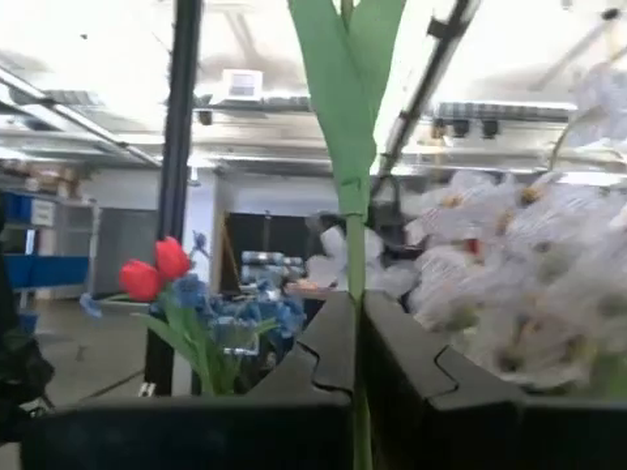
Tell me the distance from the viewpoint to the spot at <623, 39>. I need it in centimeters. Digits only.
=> 301.7
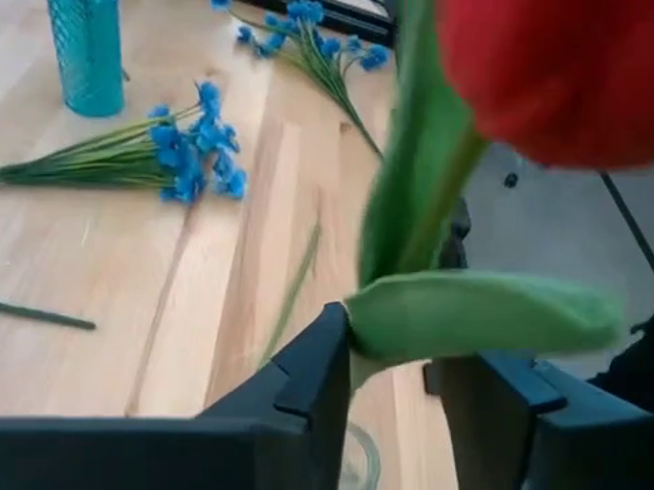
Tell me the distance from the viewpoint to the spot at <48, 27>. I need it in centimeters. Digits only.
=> 51.5
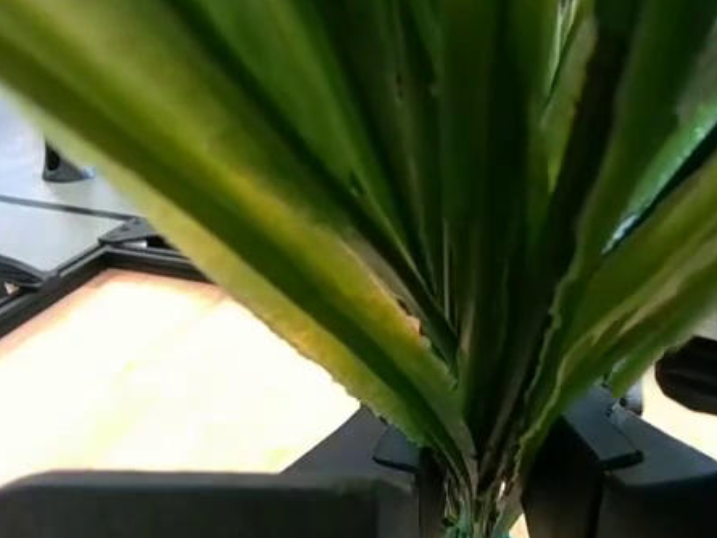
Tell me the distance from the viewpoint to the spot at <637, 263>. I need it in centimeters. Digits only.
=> 6.3
